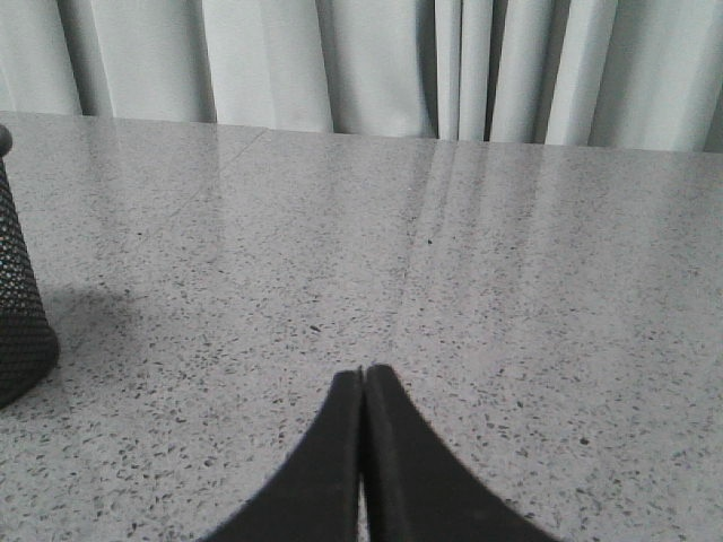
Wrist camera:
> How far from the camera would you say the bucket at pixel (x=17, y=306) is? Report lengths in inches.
roughly 8.6 inches
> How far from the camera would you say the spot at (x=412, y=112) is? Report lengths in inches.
roughly 24.9 inches
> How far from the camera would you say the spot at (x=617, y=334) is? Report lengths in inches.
roughly 10.7 inches
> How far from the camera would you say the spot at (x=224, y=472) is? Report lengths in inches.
roughly 7.6 inches
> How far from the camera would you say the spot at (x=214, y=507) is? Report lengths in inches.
roughly 7.1 inches
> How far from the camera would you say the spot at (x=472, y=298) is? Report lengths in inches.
roughly 11.8 inches
